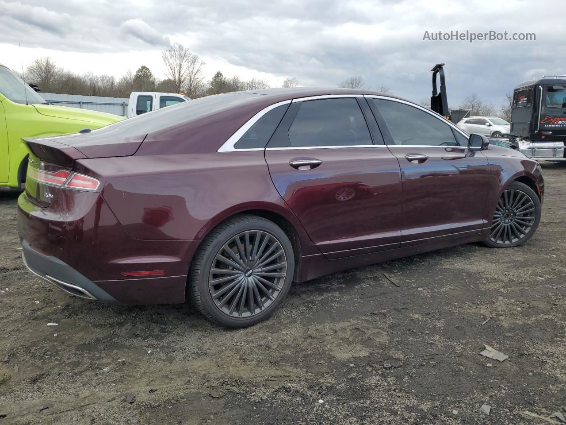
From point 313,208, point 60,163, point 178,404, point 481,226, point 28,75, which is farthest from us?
point 28,75

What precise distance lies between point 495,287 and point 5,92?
6484 millimetres

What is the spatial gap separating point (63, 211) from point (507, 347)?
2729mm

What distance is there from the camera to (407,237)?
3.79 metres

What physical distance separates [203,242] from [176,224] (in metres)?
0.22

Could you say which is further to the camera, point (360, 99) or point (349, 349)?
point (360, 99)

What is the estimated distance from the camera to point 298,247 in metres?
3.21

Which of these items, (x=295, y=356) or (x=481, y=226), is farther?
(x=481, y=226)

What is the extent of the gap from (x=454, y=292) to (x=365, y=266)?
884mm

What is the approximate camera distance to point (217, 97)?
143 inches

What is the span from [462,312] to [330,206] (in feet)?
3.97

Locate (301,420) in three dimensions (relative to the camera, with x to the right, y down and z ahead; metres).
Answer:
(0.09, 0.95, 2.10)

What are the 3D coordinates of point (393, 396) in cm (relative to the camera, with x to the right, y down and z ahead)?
(55, 92, 227)

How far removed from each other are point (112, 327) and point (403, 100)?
9.69ft

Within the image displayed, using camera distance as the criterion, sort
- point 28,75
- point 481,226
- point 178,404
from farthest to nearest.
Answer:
point 28,75 > point 481,226 > point 178,404

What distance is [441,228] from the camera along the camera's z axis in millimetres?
4035

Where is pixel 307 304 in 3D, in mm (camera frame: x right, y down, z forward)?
(183, 688, 3402)

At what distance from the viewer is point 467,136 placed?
4.39m

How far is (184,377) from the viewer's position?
243 centimetres

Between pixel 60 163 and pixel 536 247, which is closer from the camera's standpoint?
pixel 60 163

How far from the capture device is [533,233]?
5.23 meters

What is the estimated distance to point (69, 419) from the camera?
208 cm

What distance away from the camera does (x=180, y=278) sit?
2.71 m
